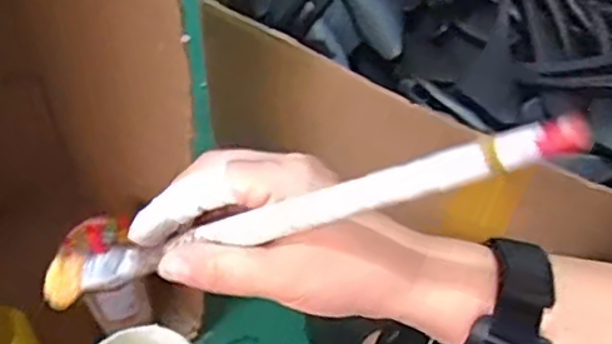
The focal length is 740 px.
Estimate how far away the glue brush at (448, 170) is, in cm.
33.4
